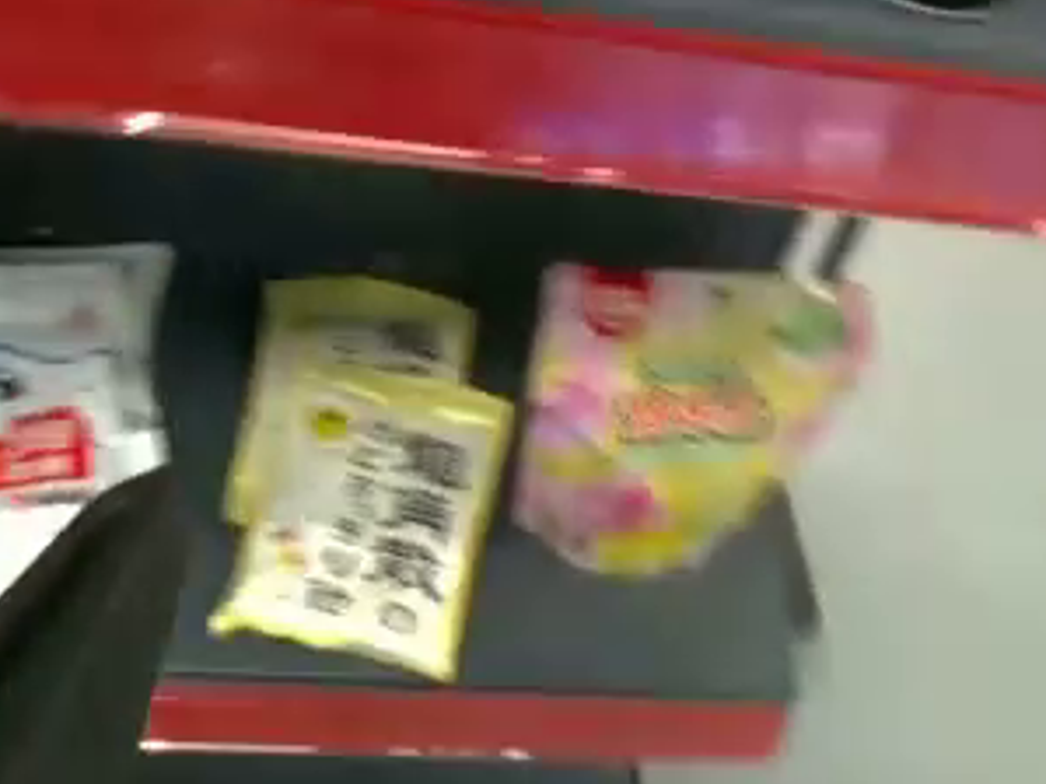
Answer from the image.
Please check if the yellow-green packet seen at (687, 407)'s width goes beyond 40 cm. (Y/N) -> N
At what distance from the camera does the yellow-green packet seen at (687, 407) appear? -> 60.3 cm
